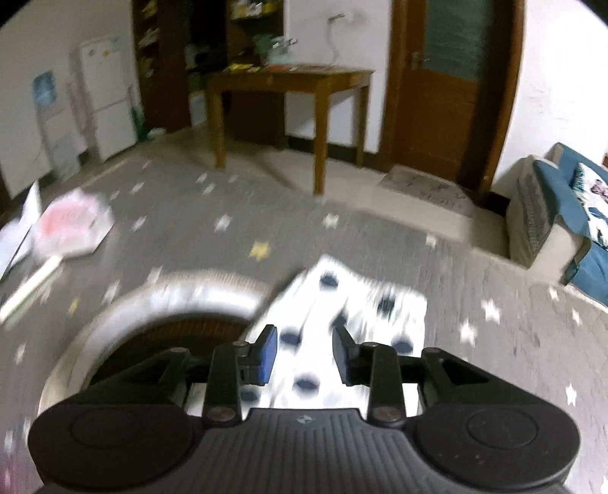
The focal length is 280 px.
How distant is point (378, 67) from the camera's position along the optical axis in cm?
150.7

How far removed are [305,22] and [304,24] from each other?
14 millimetres

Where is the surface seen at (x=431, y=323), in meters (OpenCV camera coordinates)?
(0.123, 0.057, 0.250)

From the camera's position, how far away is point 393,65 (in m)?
1.456

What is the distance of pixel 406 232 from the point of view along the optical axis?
35.5 cm

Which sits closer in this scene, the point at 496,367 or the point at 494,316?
the point at 496,367

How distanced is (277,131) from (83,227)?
87.43 inches

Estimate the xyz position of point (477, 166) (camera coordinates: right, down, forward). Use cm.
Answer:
(130.3, -73.6, 173.1)

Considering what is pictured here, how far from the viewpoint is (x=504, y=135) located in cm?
131.1

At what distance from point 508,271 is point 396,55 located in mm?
1789

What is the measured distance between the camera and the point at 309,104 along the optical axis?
1933 millimetres

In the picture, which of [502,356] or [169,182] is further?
[169,182]

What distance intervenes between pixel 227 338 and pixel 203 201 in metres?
0.249

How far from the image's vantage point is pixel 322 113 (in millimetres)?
1195

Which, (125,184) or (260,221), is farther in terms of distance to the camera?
(125,184)

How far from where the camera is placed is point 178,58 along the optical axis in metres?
2.410

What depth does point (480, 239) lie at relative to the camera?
1433 mm

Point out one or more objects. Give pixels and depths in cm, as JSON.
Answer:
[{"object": "wooden table", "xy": [290, 81], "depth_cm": 114.6}, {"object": "spotted cloth", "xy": [361, 315], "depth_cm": 23.5}]
